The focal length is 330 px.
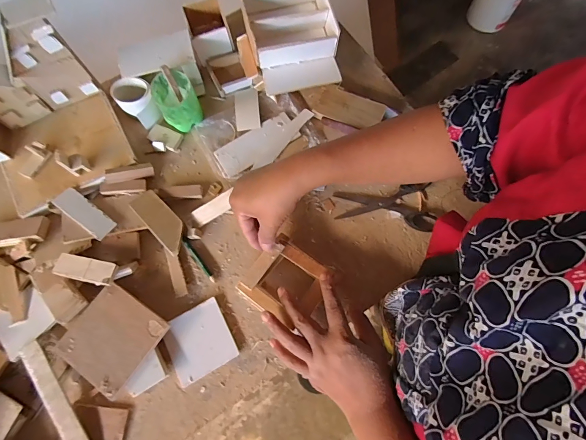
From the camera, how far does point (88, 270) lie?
42.3 centimetres

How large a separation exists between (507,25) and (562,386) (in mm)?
1984

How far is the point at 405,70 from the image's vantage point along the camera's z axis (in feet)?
5.101

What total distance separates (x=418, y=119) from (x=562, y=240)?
7.08 inches

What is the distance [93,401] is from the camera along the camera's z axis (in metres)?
0.406

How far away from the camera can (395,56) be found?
4.767 feet

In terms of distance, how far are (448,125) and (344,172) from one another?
0.363 ft

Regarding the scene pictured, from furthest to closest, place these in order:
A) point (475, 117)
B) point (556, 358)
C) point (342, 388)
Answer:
point (342, 388) > point (475, 117) > point (556, 358)

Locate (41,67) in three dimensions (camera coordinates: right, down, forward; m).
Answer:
(-0.333, -0.201, 0.443)

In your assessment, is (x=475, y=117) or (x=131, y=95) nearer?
(x=475, y=117)

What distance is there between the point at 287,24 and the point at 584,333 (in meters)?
0.513

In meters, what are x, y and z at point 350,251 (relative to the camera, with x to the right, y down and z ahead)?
(0.080, 0.044, 0.469)

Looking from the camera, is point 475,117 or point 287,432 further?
point 287,432

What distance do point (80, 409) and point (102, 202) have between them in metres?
0.263

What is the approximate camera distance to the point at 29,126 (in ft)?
1.639

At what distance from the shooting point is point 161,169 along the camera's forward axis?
508mm

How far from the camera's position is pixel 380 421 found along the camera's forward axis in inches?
13.61

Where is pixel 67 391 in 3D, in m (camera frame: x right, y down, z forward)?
(-0.274, 0.208, 0.406)

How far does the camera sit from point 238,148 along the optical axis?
1.666ft

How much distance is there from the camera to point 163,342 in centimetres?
42.4

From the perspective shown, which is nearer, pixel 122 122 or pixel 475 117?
pixel 475 117

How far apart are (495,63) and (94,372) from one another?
1982 millimetres

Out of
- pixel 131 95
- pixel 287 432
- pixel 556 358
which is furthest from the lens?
pixel 287 432
